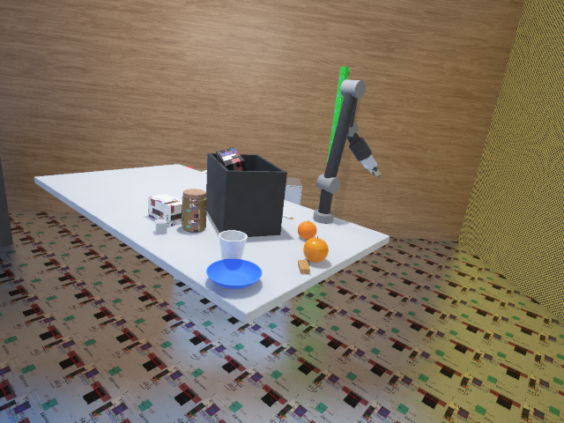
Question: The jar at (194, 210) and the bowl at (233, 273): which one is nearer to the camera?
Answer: the bowl

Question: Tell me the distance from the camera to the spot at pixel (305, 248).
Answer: 1.016 m

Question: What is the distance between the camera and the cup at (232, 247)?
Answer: 0.934 m

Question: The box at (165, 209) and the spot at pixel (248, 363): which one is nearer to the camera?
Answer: the box at (165, 209)

